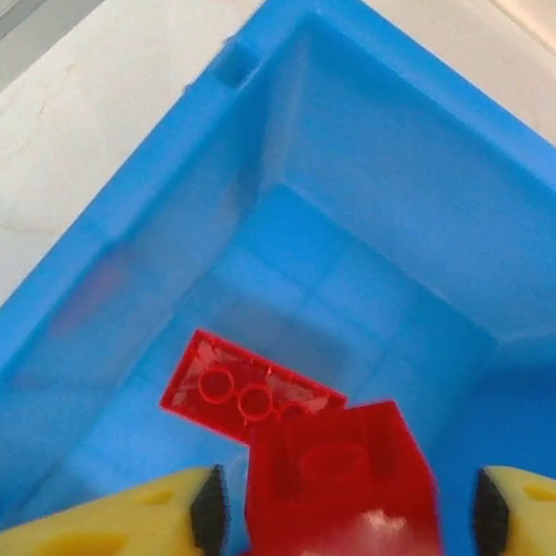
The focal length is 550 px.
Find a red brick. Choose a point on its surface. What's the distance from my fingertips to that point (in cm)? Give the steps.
Where the fingertips would meet: at (348, 494), depth ≈ 9.4 cm
Red brick: at (339, 501), depth ≈ 9.0 cm
Ahead = object depth − fingertip depth = 9.0 − 9.4 = -0.4 cm
Right of the fingertips ≈ -0.2 cm
Down from the fingertips ≈ 0.0 cm
Straight-line distance = √(ahead² + right² + down²) = √((-0.4)² + (-0.2)² + 0.0²) = 0.4 cm
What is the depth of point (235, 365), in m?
0.208
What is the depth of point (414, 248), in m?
0.218
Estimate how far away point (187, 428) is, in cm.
21.7
